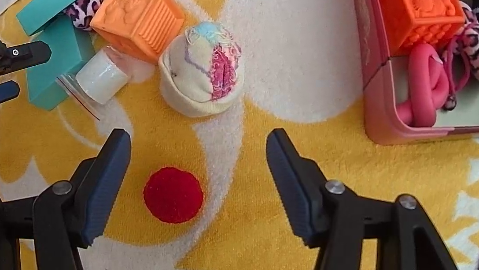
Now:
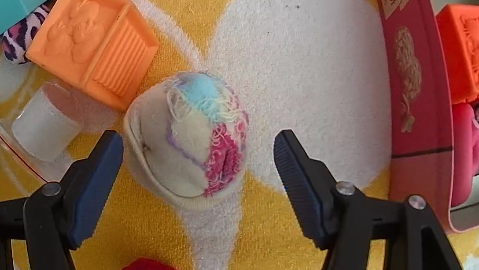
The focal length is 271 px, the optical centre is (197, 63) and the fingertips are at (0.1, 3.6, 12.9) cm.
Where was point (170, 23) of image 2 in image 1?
[192, 3]
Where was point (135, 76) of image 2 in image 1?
[168, 38]
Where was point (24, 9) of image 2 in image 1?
out of view
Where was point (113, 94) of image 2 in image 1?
[152, 49]
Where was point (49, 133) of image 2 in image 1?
[104, 79]
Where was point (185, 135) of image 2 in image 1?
[196, 53]
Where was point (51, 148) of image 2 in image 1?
[104, 94]
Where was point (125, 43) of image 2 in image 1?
[160, 12]
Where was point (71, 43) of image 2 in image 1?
[123, 13]
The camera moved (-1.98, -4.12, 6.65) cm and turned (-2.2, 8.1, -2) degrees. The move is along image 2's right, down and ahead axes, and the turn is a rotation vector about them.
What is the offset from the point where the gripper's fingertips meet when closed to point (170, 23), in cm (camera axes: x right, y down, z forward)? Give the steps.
Match in image 1: (192, 3)
Lens distortion: small
Without the rotation = (192, 3) rotated by (2.2, -8.1, 2) degrees = (155, -10)
Disparity in y = -10 - 23 = -33 px
Pixels from centre = -10 - 63 = -73 px
Depth = (focal length * move down - pixels from centre * move ahead) / disparity = (271 * (-4.12) - (-73) * 6.65) / (-33) = (-1116.52 - (-485.45)) / (-33) = -631.07 / (-33) = 19.1 cm
Right of the camera = (x - centre x) * depth / focal length = (170 - 197) * 19.1 / 271 = -1.9 cm
Down from the camera = (y - centre y) * depth / focal length = (23 - 63) * 19.1 / 271 = -2.8 cm
Offset = (right, down, depth) - fingertips = (-1.9, -2.8, 19.1) - (0.1, 3.6, 12.9) = (-2.0, -6.4, 6.2) cm
Would the fingertips close on that exact spot? no
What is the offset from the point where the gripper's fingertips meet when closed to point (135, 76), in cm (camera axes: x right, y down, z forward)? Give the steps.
Match in image 1: (168, 38)
Lens distortion: small
Without the rotation = (168, 38) rotated by (2.2, -8.1, 2) degrees = (129, 25)
Disparity in y = 25 - 76 = -51 px
Pixels from centre = 25 - 63 = -38 px
Depth = (focal length * move down - pixels from centre * move ahead) / disparity = (271 * (-4.12) - (-38) * 6.65) / (-51) = (-1116.52 - (-252.7)) / (-51) = -863.82 / (-51) = 16.9 cm
Right of the camera = (x - centre x) * depth / focal length = (135 - 197) * 16.9 / 271 = -3.9 cm
Down from the camera = (y - centre y) * depth / focal length = (76 - 63) * 16.9 / 271 = 0.8 cm
Offset = (right, down, depth) - fingertips = (-3.9, 0.8, 16.9) - (0.1, 3.6, 12.9) = (-4.0, -2.8, 4.0) cm
Would the fingertips close on that exact spot? no
